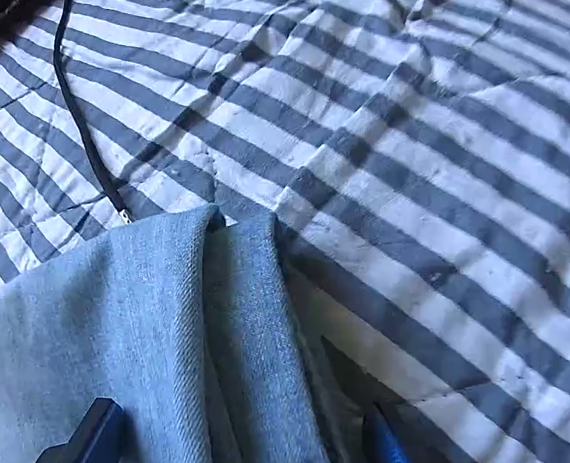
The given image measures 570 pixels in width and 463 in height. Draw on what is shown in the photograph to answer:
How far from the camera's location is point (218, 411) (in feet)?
0.312

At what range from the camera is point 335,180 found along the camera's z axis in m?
0.151

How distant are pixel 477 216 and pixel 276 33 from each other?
0.125 metres

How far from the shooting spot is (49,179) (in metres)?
0.189

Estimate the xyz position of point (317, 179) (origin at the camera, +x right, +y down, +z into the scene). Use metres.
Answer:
(0.012, -0.019, 0.153)

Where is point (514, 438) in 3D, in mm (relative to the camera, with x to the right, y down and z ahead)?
(71, 58, 104)

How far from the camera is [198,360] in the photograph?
0.317 feet

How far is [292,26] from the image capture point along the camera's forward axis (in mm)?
190

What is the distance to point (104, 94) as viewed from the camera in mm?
204

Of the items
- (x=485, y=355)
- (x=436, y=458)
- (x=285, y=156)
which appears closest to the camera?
(x=436, y=458)

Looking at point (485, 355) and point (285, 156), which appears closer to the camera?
point (485, 355)

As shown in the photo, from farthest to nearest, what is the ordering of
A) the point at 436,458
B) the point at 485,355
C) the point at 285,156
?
the point at 285,156
the point at 485,355
the point at 436,458

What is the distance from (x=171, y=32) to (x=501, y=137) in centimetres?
17.3

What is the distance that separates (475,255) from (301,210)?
0.201 ft

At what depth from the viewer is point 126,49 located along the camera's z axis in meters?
0.217

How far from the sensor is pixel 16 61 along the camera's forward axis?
257 millimetres

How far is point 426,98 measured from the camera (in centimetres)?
15.8

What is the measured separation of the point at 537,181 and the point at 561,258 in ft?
0.096

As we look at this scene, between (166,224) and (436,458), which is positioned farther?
(166,224)

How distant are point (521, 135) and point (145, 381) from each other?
0.500 feet

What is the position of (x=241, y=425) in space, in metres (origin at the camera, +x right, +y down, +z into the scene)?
(-0.010, 0.047, 0.096)

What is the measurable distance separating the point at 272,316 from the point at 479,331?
65 millimetres
